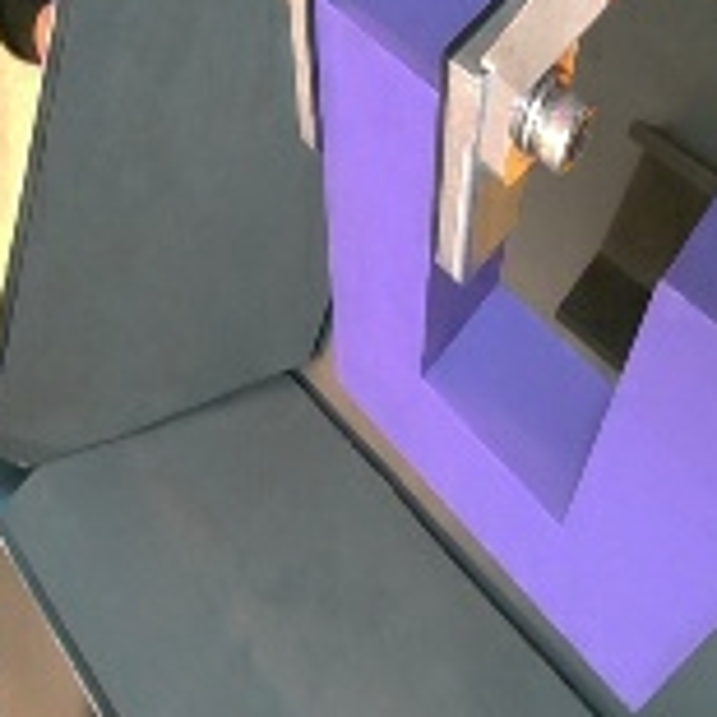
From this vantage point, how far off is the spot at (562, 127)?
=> About 10.4 centimetres
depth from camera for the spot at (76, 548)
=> About 50.8 centimetres
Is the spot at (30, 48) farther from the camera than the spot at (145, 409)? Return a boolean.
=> True
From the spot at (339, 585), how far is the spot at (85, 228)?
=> About 24.2 centimetres
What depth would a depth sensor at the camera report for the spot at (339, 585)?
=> About 47.3 centimetres
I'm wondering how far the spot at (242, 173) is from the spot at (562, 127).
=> About 38.3 centimetres
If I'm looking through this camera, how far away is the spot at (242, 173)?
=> About 46.7 centimetres
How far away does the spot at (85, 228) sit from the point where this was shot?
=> About 47.3 centimetres
